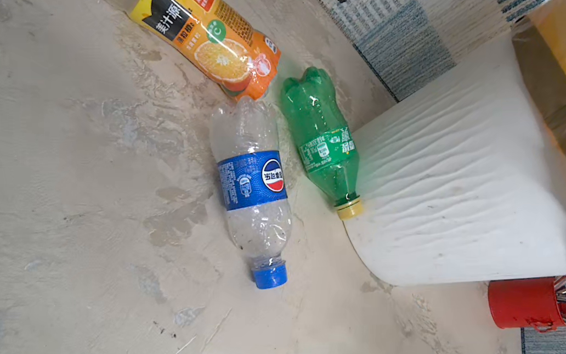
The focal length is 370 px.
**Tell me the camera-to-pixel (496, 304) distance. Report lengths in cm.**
about 66.9cm

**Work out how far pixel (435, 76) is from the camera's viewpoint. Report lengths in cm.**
about 62.3cm

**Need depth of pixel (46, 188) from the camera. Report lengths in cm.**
about 26.4cm

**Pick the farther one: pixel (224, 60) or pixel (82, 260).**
pixel (224, 60)

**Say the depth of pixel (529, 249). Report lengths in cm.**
about 31.7cm

